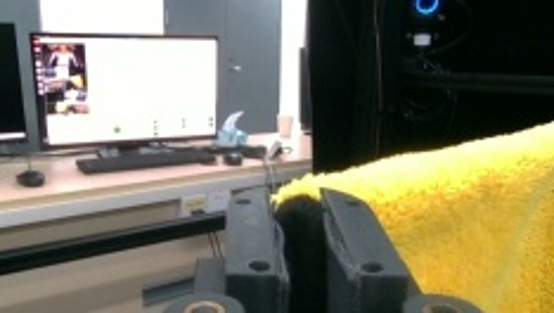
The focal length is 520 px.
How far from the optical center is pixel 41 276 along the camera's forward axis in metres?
1.301

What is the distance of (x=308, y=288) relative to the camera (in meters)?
0.096

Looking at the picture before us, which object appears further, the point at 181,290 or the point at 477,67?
the point at 181,290

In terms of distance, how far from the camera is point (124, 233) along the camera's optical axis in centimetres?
105.3

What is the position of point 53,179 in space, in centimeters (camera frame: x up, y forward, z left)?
(-6.3, 141.4, 63.4)

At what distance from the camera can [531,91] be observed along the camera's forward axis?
120.3cm

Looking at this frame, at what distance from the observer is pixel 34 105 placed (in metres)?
1.597

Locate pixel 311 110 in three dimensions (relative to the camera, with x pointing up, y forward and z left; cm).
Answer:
(12.2, 142.1, -9.0)

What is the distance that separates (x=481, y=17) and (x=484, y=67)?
0.121m

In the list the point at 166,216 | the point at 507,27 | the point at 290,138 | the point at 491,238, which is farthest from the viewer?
the point at 290,138

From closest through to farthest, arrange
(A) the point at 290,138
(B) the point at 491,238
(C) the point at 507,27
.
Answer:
(B) the point at 491,238
(C) the point at 507,27
(A) the point at 290,138

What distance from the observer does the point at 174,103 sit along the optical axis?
1.790 metres

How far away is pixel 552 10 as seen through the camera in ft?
4.016

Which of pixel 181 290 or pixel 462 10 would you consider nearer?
pixel 462 10

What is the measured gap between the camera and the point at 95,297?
1.401 metres

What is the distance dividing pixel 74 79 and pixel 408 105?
1.014 metres

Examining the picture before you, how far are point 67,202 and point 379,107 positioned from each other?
86.7cm

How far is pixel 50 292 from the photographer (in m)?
1.323

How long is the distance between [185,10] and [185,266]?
357.5cm

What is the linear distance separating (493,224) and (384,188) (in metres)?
0.050

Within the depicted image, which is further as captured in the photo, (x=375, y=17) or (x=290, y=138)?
(x=290, y=138)

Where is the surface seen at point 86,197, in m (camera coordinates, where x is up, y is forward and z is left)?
(-0.108, 1.303, 0.497)

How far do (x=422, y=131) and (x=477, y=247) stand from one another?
1376 mm
